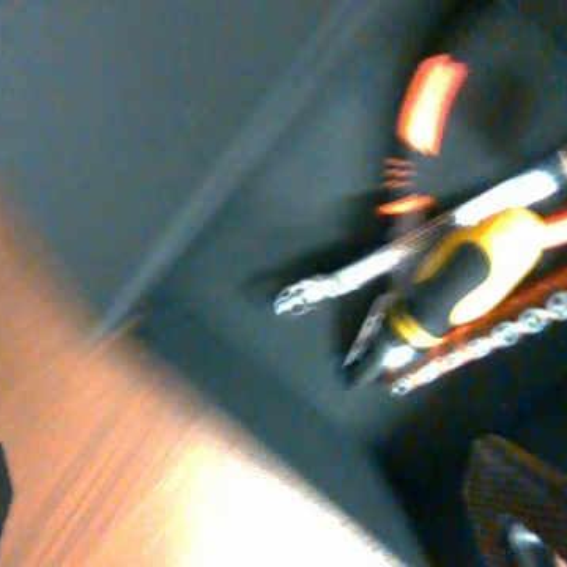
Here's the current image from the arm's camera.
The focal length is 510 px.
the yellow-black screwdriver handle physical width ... 3.4 cm
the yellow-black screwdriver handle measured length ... 7.5 cm
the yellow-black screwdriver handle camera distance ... 20.1 cm
